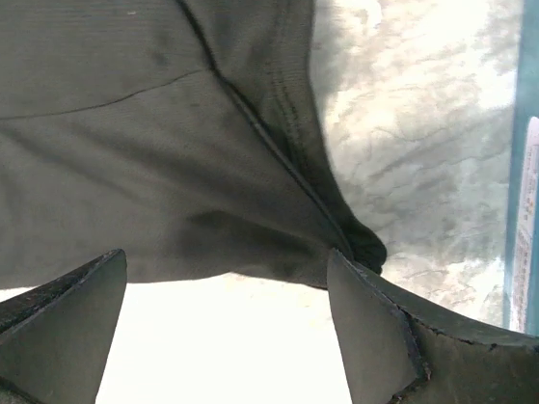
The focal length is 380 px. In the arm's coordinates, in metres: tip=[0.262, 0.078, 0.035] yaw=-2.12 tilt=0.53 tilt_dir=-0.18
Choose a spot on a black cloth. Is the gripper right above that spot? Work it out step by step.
Black cloth: at (137, 119)
Where the gripper would land: (238, 234)
Offset right in the picture: about -0.044 m
Offset up in the picture: about 0.049 m
Picture right, in the arm's axes = (cos(yaw), sin(yaw)) = (cos(-2.12), sin(-2.12)) = (-0.522, -0.853)
Picture up, in the arm's axes = (-sin(yaw), cos(yaw)) = (0.853, -0.522)
Move = offset right * picture right + offset up * picture up = -0.044 * (-0.522, -0.853) + 0.049 * (0.853, -0.522) = (0.065, 0.012) m
Target = tip + move = (0.262, 0.078) + (0.065, 0.012) = (0.327, 0.090) m
Length of the move = sqrt(0.065^2 + 0.012^2) = 0.066 m
Lined up (within 0.02 m)? 0.066 >= 0.02, so no
